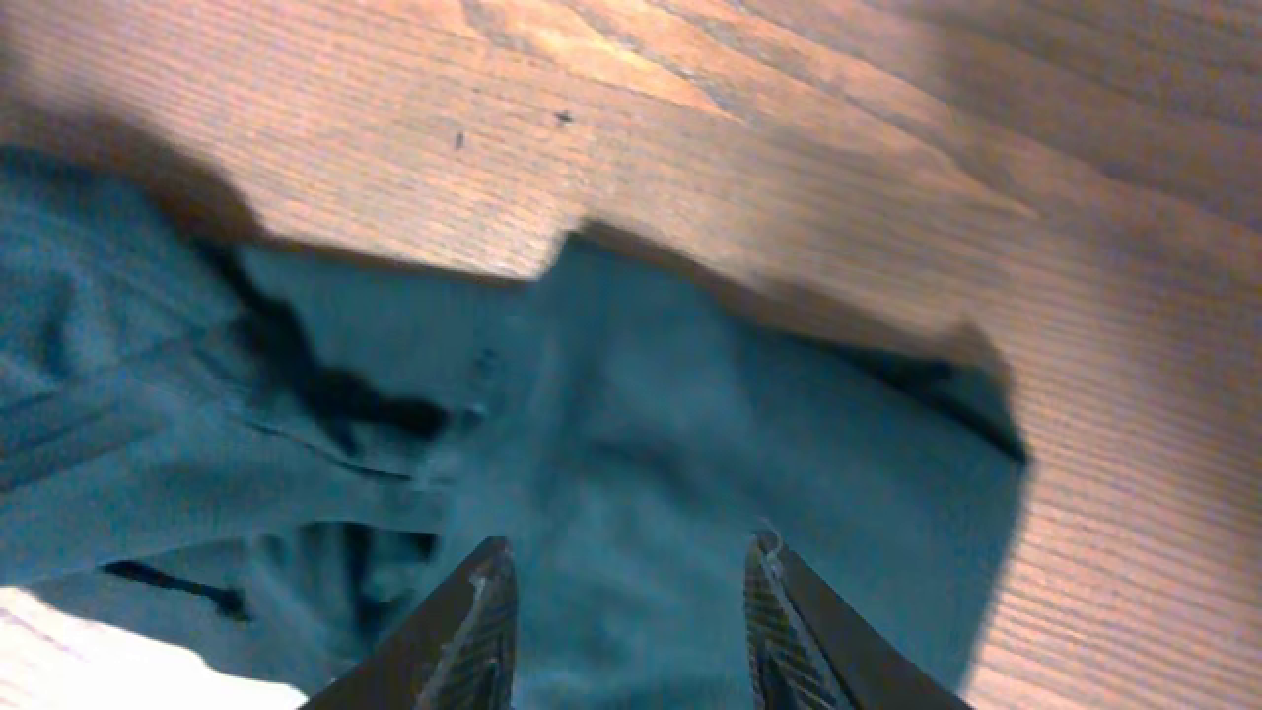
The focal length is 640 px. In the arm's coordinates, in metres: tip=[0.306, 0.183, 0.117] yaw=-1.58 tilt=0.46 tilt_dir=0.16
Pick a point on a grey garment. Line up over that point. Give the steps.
Grey garment: at (308, 411)
Spot straight below the gripper: (656, 468)
Offset right in the picture ~ -0.112 m
Offset up in the picture ~ 0.018 m
Picture right, in the arm's axes = (cos(yaw), sin(yaw)) = (cos(-1.58), sin(-1.58)) = (-0.009, -1.000)
Picture up, in the arm's axes = (-sin(yaw), cos(yaw)) = (1.000, -0.009)
Move = offset right * picture right + offset up * picture up = -0.112 * (-0.009, -1.000) + 0.018 * (1.000, -0.009) = (0.019, 0.112) m
Target = tip + move = (0.306, 0.183) + (0.019, 0.112) = (0.325, 0.295) m
Distance to move = sqrt(0.019**2 + 0.112**2) = 0.114 m
Lined up to begin with (within 0.02 m)? 0.114 >= 0.02, so no
